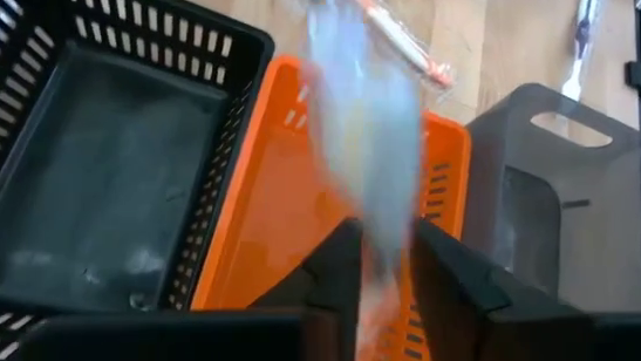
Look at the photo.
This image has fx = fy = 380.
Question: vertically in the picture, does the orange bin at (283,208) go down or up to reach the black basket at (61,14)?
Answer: up

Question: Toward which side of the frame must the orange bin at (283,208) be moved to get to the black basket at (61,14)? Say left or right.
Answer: left

